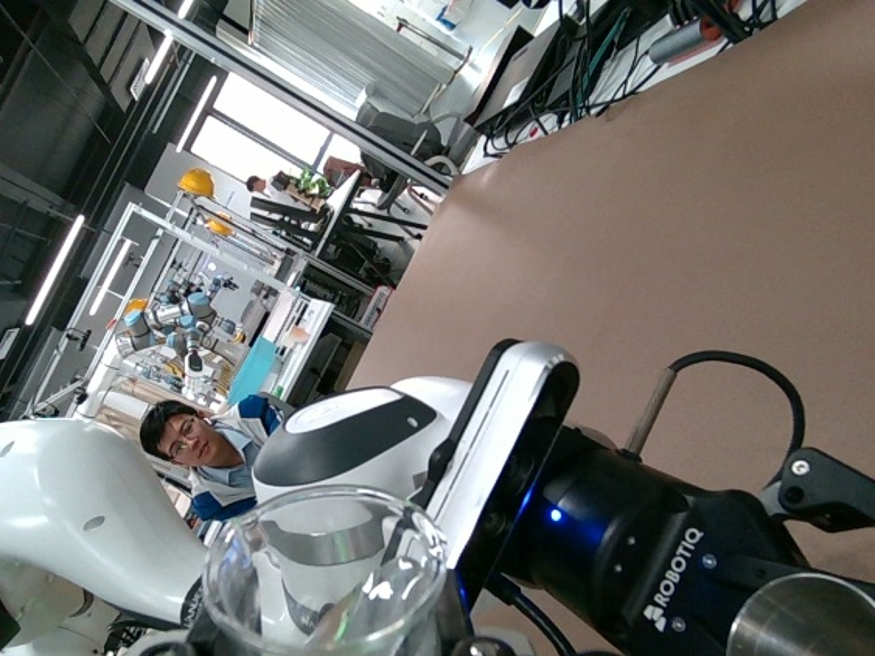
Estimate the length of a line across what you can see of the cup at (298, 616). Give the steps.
Real size: about 4.7 cm
Endpoints: (212, 616), (434, 616)
Size in the image = 434 - 212 = 222 px
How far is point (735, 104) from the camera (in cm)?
58.9
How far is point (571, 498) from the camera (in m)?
0.264
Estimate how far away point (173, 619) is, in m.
0.416
